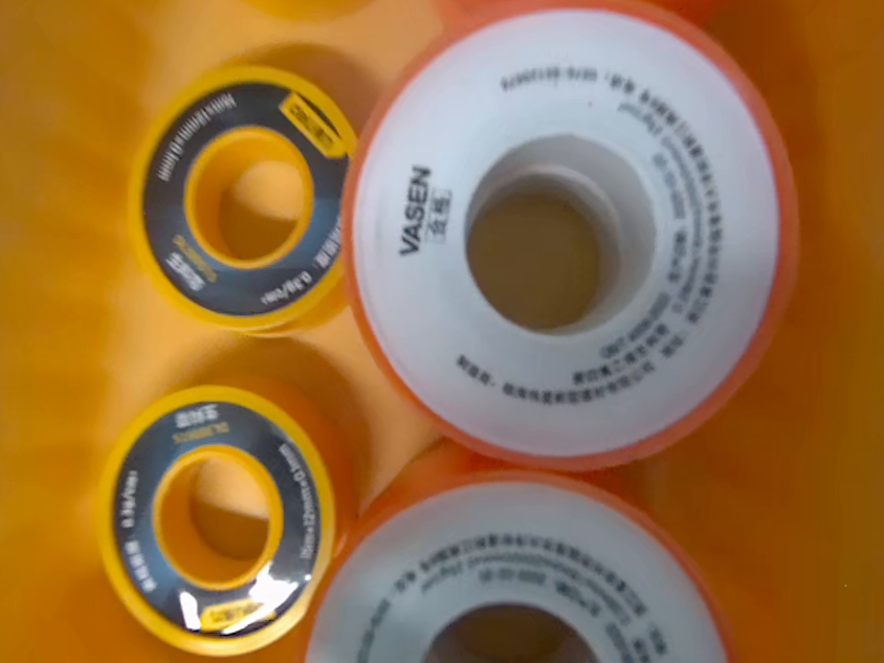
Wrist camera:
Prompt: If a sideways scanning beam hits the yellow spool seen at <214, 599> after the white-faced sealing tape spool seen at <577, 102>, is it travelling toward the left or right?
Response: left

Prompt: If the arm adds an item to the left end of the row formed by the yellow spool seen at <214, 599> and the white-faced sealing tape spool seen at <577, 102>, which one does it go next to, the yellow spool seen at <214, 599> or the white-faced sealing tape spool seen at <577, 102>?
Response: the yellow spool

